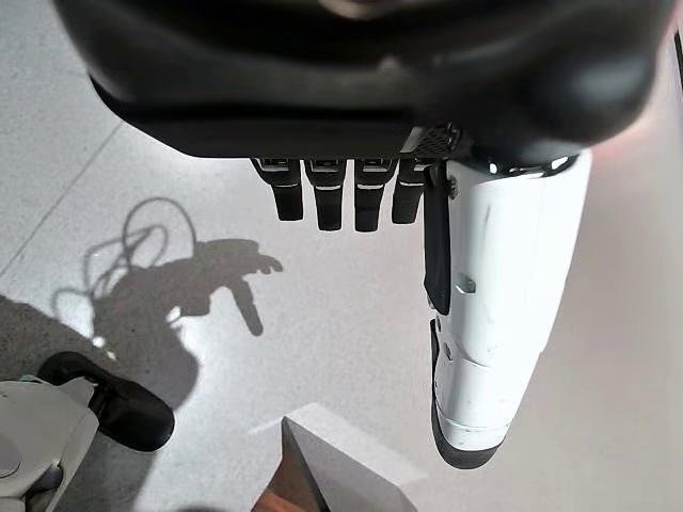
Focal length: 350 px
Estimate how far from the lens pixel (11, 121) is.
Approximately 503 mm
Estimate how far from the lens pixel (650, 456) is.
Approximately 934 mm
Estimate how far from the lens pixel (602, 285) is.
Approximately 987 mm
